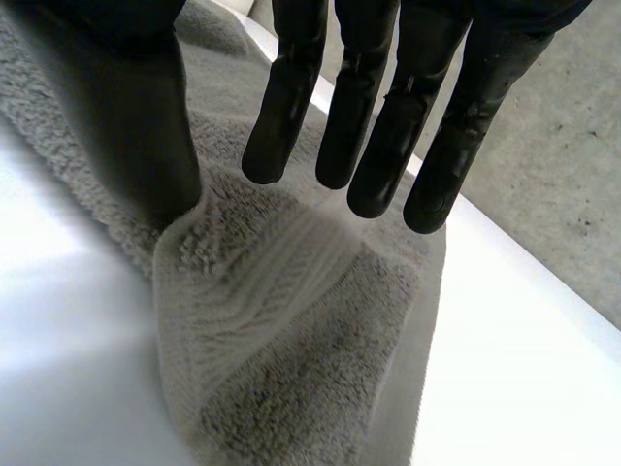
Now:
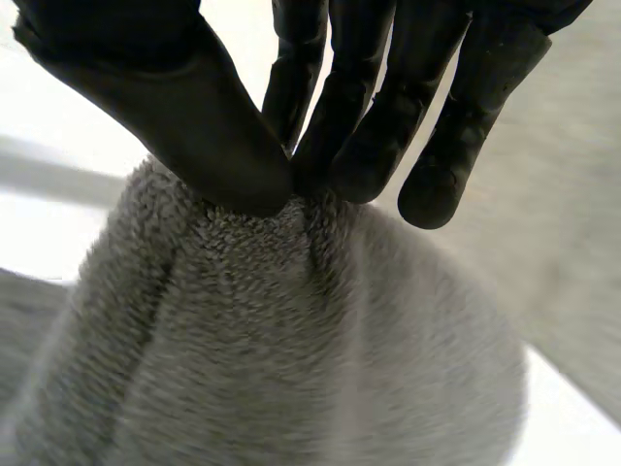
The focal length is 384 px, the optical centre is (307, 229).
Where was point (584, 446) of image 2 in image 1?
[499, 260]
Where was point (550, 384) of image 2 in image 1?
[473, 221]
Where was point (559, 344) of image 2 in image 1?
[481, 191]
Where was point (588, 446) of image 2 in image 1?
[502, 261]
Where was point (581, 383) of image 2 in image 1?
[498, 224]
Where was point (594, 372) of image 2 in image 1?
[509, 212]
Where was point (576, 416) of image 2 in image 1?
[494, 243]
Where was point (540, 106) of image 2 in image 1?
out of view
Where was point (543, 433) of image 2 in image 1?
[467, 247]
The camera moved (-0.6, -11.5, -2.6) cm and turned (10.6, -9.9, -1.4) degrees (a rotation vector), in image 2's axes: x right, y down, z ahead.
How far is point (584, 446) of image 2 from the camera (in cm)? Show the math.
Match in image 1: (499, 260)
Lens distortion: small
With the camera's turn undone = (499, 260) rotated by (-10.6, 9.9, 1.4) degrees = (598, 348)
Parallax in y = 348 - 446 = -98 px
Pixels from centre = 348 - 229 = 119 px
Depth = (focal length · move down - pixels from centre · move ahead) / parallax = (384 · (-11.5) - 119 · (-2.6)) / (-98) = (-4416 - (-309.4)) / (-98) = -4106.6 / (-98) = 41.9 cm
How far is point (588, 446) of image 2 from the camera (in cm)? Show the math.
Match in image 1: (502, 261)
Lens distortion: small
With the camera's turn undone = (502, 261) rotated by (-10.6, 9.9, 1.4) degrees = (602, 349)
Parallax in y = 349 - 446 = -97 px
Pixels from centre = 349 - 229 = 120 px
Depth = (focal length · move down - pixels from centre · move ahead) / parallax = (384 · (-11.5) - 120 · (-2.6)) / (-97) = (-4416 - (-312)) / (-97) = -4104 / (-97) = 42.3 cm
